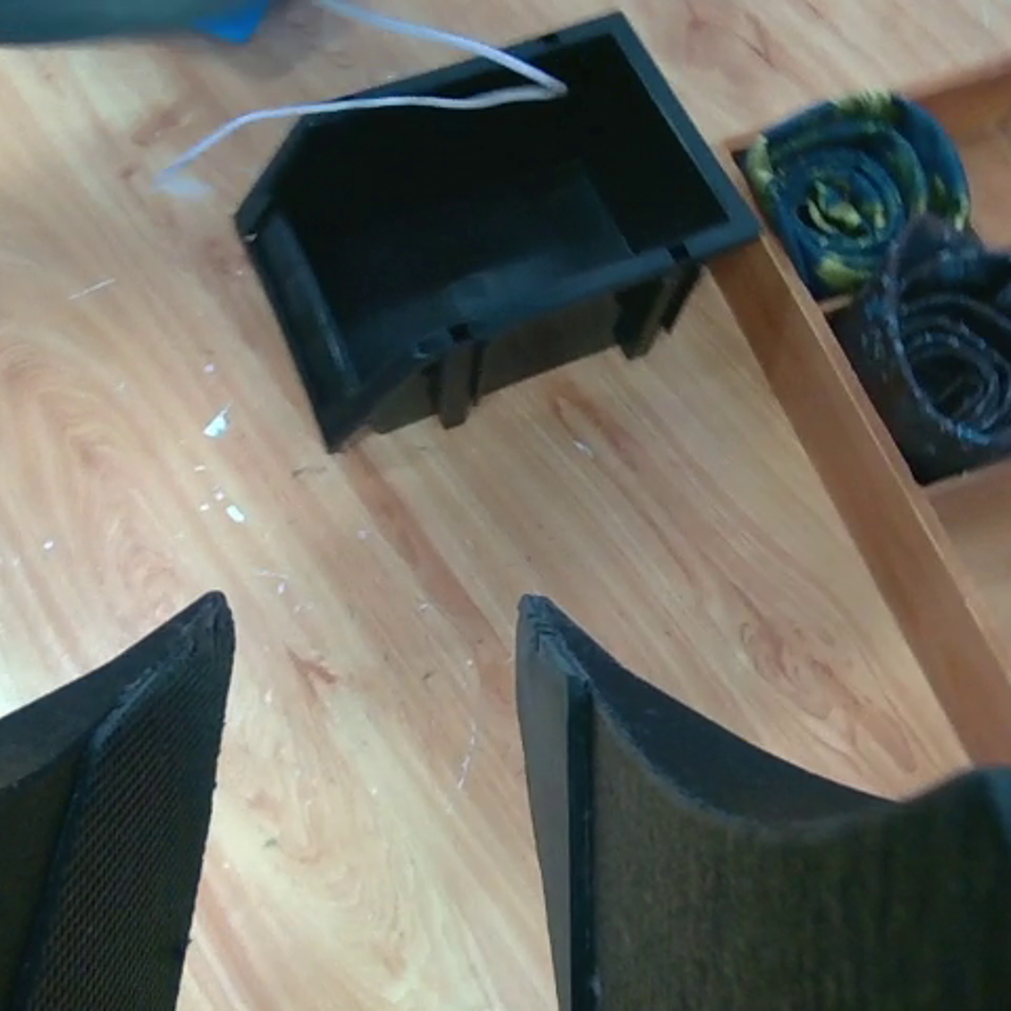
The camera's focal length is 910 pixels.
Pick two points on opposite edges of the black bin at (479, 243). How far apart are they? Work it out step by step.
True size: about 18.5 cm
Opposite edges: (274, 312), (706, 147)
Size in the image = sqrt((706 - 274)^2 + (312 - 147)^2) = 462 px
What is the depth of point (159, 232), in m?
0.43
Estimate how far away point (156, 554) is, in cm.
37.9
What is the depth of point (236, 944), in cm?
33.0
